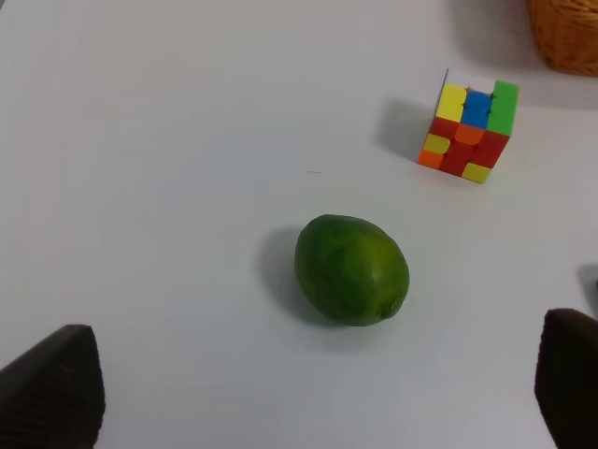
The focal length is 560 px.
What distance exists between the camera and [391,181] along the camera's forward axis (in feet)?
1.199

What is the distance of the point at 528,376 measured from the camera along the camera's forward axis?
0.291m

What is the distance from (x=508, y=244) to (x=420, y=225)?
0.053 m

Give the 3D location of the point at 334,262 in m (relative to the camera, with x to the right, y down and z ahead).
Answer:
(0.018, 0.017, 0.276)

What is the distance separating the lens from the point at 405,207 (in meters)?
0.353

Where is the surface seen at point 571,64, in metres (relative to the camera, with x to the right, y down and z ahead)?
(0.207, -0.123, 0.428)

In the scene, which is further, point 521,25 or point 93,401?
point 521,25

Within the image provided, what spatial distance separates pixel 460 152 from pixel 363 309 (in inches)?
5.32

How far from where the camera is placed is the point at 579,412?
0.330 ft

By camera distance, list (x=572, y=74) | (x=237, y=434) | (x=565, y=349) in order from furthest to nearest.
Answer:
(x=572, y=74)
(x=237, y=434)
(x=565, y=349)

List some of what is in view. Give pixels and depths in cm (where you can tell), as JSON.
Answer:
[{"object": "white desk", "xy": [169, 140]}, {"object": "green lemon", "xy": [352, 269], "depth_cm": 27.2}]

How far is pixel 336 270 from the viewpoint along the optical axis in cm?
27.5

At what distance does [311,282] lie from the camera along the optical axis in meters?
0.285

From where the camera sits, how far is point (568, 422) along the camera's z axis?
0.104 m

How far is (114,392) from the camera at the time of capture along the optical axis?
0.910 ft

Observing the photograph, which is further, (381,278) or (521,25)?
(521,25)

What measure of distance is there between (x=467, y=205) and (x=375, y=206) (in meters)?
0.059

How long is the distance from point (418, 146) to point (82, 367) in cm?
31.1
